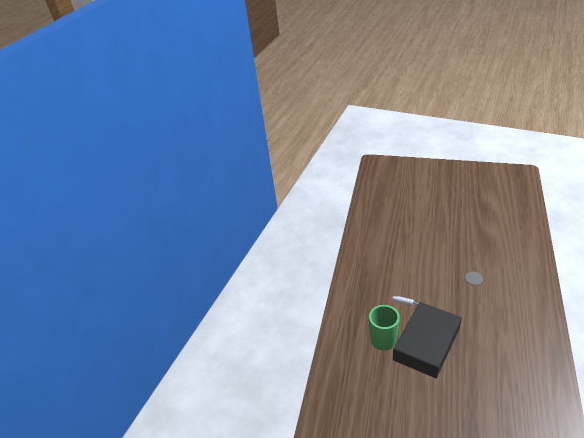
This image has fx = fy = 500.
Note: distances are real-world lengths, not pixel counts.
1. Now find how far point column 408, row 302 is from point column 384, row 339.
7.8 centimeters.
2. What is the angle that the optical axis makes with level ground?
40°.
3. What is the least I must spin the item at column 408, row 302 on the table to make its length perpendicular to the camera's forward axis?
23°.
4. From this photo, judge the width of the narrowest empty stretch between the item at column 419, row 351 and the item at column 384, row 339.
0.5 centimeters.
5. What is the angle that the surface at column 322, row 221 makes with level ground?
0°.
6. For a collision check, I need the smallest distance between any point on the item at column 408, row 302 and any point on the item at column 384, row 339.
4.3 centimeters.
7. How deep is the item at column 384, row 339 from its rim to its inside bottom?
4.0 centimeters.
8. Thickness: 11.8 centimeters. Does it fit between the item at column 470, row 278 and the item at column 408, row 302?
Nope.
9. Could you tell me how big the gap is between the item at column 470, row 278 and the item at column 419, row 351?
7.4 centimeters.
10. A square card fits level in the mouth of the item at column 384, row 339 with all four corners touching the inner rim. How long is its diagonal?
2.9 centimeters.
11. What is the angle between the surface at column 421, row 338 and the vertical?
90°.
